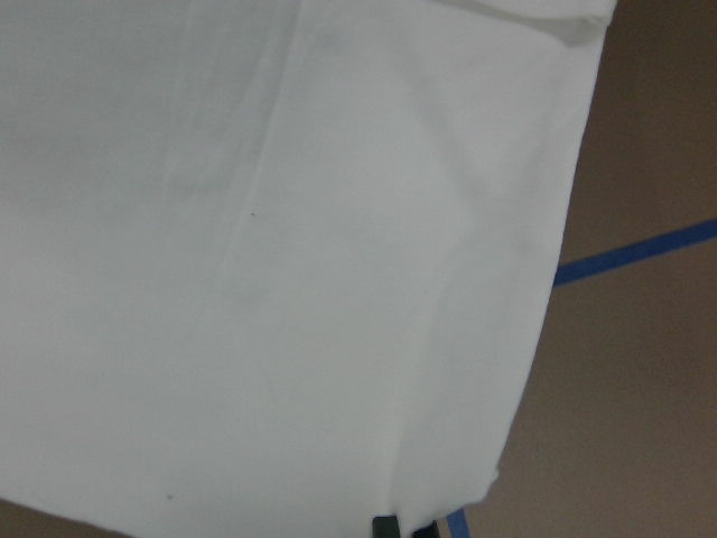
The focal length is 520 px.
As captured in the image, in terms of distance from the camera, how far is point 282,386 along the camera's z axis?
0.25 m

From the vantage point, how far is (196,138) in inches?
8.90

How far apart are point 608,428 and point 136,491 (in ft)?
0.80

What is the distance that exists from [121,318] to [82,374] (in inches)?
1.25

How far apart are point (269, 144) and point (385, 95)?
5.7cm

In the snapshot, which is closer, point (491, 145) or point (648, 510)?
point (491, 145)

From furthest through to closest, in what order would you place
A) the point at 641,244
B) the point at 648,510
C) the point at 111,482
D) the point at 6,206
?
the point at 648,510 → the point at 641,244 → the point at 111,482 → the point at 6,206

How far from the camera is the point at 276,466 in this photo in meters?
0.24

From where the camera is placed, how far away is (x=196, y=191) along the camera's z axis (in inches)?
9.06

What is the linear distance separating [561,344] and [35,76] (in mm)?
273

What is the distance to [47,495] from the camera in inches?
9.53

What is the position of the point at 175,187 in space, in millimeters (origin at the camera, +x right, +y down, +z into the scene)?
(-81, -35, 228)

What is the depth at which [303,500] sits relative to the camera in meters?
0.24

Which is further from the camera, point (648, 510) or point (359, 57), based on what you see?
point (648, 510)

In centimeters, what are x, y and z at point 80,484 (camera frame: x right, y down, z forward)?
(-13.2, 10.2, 24.3)

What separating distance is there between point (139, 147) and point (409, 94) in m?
0.12

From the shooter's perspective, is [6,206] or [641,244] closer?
[6,206]

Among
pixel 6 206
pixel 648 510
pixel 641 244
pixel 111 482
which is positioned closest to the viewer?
pixel 6 206

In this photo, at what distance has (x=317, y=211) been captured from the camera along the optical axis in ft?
0.79

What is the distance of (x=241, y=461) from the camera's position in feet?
0.81

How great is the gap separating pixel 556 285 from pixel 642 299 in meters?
0.05

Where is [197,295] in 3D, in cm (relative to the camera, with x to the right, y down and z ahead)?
(-7.5, 1.3, 23.8)

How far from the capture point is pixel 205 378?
244mm
